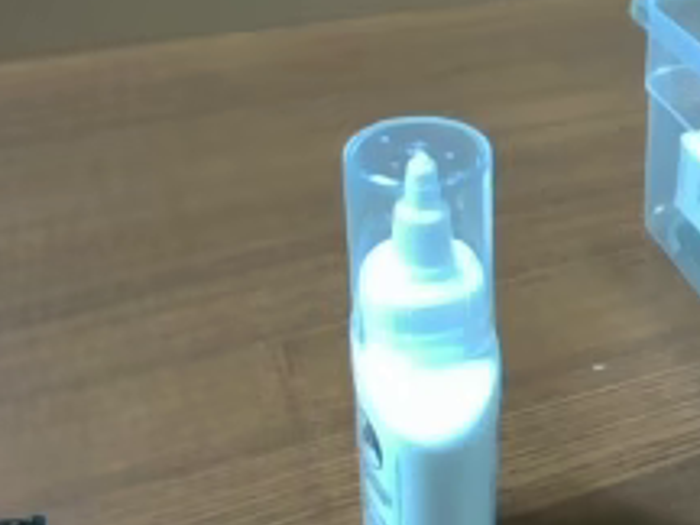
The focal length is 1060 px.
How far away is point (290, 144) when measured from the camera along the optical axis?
0.498m

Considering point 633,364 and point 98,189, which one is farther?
point 98,189

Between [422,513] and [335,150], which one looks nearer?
[422,513]

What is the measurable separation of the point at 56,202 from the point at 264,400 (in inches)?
6.35

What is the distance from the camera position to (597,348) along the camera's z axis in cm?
36.4

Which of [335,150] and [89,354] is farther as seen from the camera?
[335,150]

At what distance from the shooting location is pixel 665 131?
37.9 cm

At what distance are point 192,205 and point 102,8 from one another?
17.9cm

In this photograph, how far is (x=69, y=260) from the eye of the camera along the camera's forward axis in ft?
1.422

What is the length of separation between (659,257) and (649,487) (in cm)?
12.1

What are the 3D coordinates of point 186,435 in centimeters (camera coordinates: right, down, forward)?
(-4.9, 5.4, 35.0)

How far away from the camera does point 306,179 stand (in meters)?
0.472

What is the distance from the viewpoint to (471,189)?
0.207 m

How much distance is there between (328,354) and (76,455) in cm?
8.4

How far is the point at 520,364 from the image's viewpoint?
14.23 inches

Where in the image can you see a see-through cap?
[377,209]

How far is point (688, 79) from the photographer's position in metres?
0.343

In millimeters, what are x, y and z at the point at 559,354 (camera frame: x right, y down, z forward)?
(73, 32, 362)
